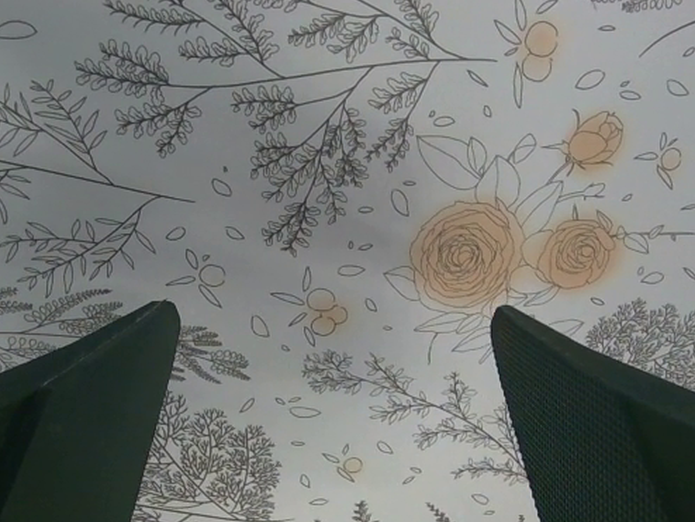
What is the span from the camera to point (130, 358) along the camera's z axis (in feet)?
0.383

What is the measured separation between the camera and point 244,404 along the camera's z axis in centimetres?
19.7

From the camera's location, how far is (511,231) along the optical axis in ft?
0.617

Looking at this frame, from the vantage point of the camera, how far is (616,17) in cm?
16.7

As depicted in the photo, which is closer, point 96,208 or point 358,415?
point 96,208

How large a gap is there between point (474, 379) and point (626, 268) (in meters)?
0.068

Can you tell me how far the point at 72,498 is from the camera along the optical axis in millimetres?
92

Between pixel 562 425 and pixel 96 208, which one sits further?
pixel 96 208

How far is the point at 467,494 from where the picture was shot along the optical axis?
229 mm

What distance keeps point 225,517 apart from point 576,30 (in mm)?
212

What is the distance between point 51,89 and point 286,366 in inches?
4.47

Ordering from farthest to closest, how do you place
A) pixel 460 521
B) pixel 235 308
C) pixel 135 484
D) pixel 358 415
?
pixel 460 521
pixel 358 415
pixel 235 308
pixel 135 484

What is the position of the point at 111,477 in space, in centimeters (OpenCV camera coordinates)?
(-4.7, 4.3, 10.8)

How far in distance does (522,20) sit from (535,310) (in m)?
0.098

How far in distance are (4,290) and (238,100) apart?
95mm

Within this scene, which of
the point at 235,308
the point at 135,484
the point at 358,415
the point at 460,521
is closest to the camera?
the point at 135,484

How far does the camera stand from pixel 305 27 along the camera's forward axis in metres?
0.155

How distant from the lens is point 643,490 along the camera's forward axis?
0.076 m

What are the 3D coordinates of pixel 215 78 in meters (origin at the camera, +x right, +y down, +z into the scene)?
(-0.038, -0.053, 0.156)

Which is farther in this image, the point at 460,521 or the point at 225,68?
the point at 460,521

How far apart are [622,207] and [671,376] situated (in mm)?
79

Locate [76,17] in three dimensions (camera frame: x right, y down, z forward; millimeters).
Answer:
(-73, -66, 145)

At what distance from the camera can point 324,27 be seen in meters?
0.156
